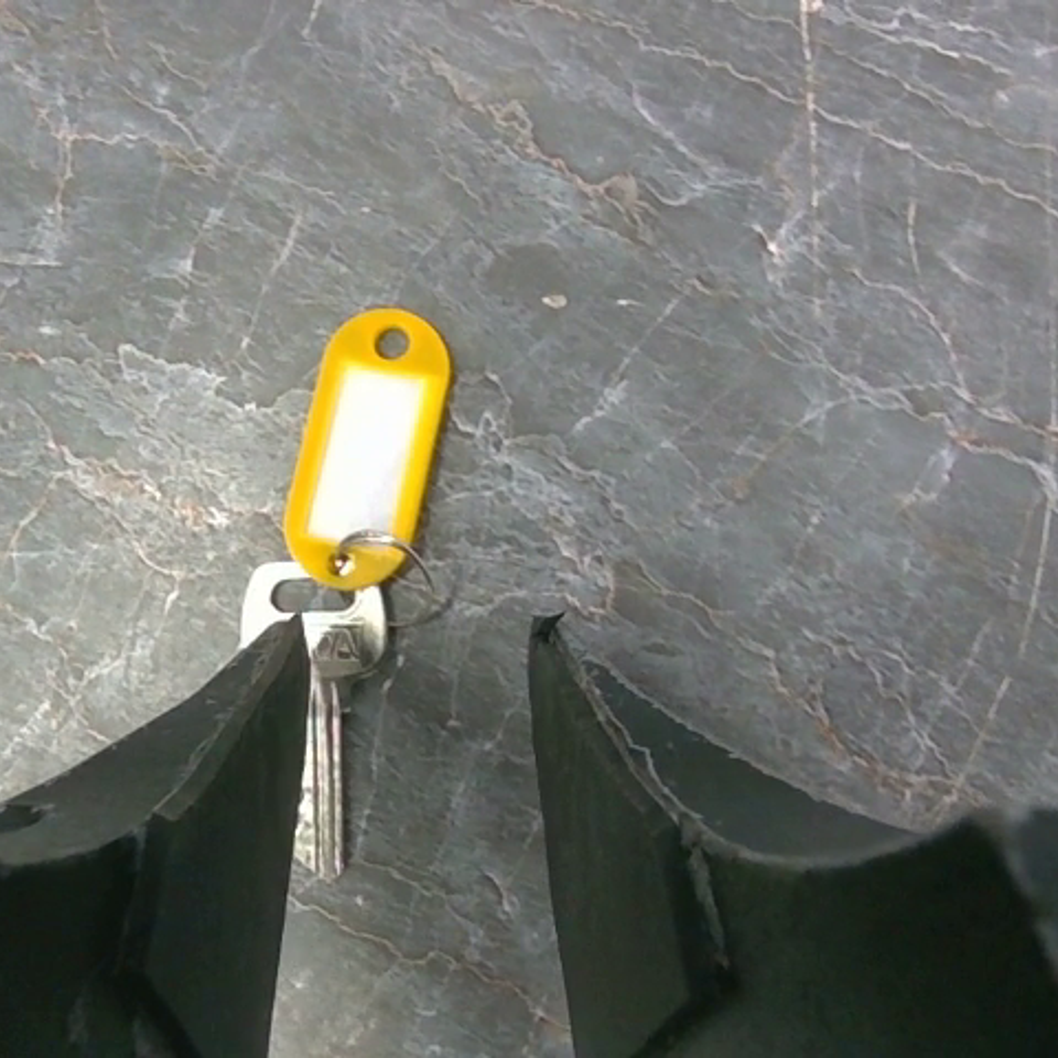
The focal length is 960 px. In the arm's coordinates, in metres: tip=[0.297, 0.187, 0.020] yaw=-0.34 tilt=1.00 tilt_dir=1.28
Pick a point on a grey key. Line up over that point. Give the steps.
Grey key: pixel (344, 633)
Going straight down, the gripper lands at: (423, 639)
Error right in the image: about -0.013 m
Error up in the image: about 0.002 m
Image right, in the arm's axes = (cos(yaw), sin(yaw)) = (cos(-0.34), sin(-0.34)) = (0.943, -0.333)
Image up, in the arm's axes = (-sin(yaw), cos(yaw)) = (0.333, 0.943)
Move = error right * image right + error up * image up = -0.013 * (0.943, -0.333) + 0.002 * (0.333, 0.943) = (-0.012, 0.006) m
Target = tip + move = (0.297, 0.187) + (-0.012, 0.006) = (0.285, 0.193) m
Length of the move = sqrt((-0.012)^2 + 0.006^2) = 0.013 m
Already lined up (within 0.02 m)? 0.013 < 0.02, so yes
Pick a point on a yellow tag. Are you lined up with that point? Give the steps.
Yellow tag: pixel (371, 435)
Going straight down, the gripper lands at: (423, 639)
Error right in the image: about -0.008 m
Error up in the image: about 0.034 m
Image right, in the arm's axes = (cos(yaw), sin(yaw)) = (cos(-0.34), sin(-0.34)) = (0.943, -0.333)
Image up, in the arm's axes = (-sin(yaw), cos(yaw)) = (0.333, 0.943)
Move = error right * image right + error up * image up = -0.008 * (0.943, -0.333) + 0.034 * (0.333, 0.943) = (0.004, 0.035) m
Target = tip + move = (0.297, 0.187) + (0.004, 0.035) = (0.301, 0.222) m
Length of the move = sqrt(0.004^2 + 0.035^2) = 0.035 m
Lined up (within 0.02 m)? 0.035 >= 0.02, so no
